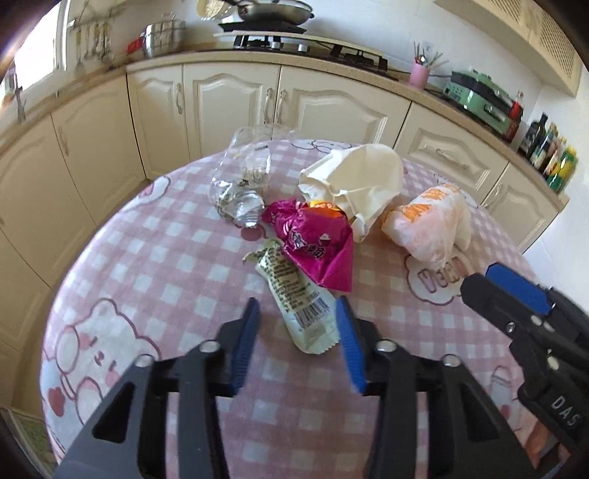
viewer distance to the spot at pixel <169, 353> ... 10 centimeters
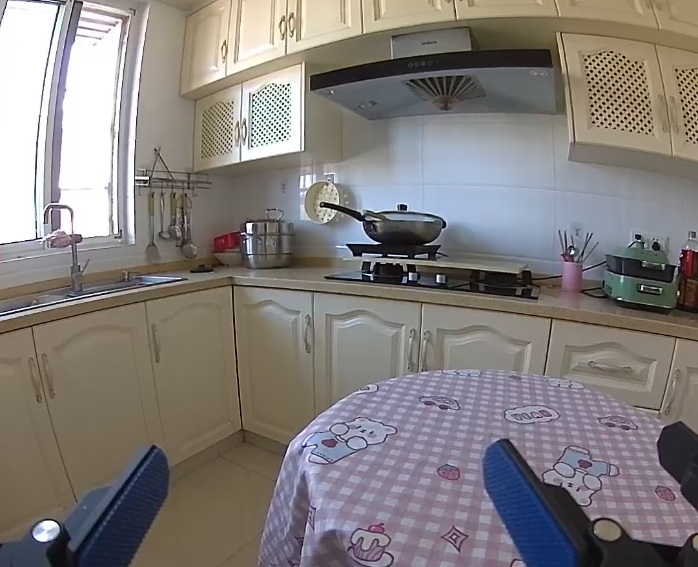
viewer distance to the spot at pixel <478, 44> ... 131 centimeters
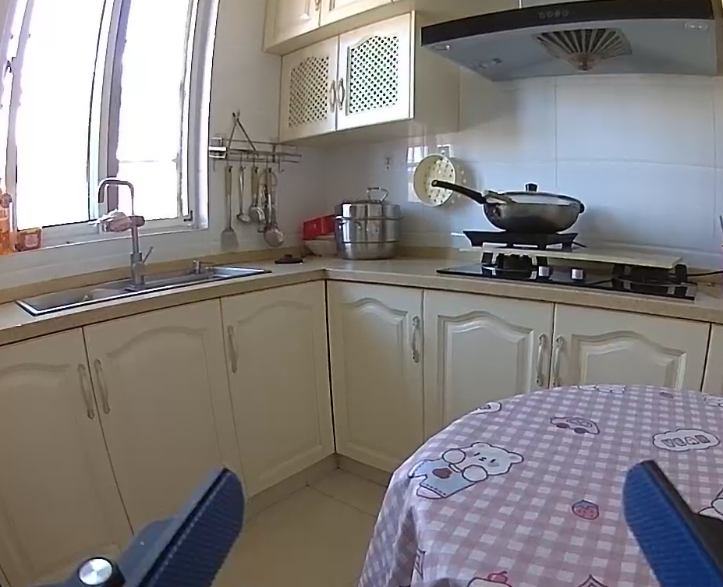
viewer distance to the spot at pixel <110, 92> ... 162 centimeters
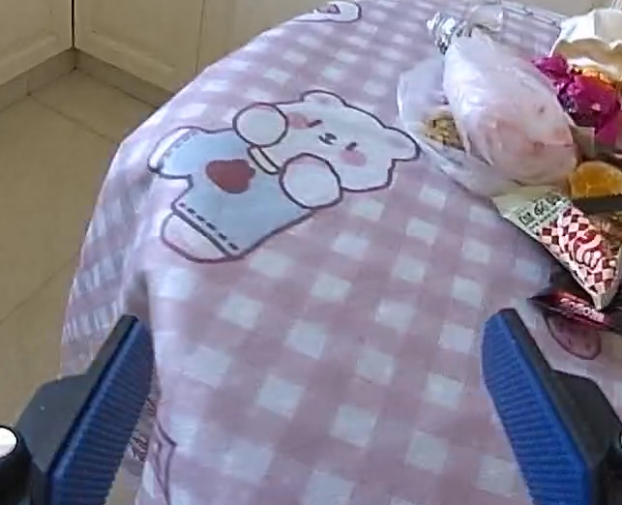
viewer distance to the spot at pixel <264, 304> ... 20 centimeters
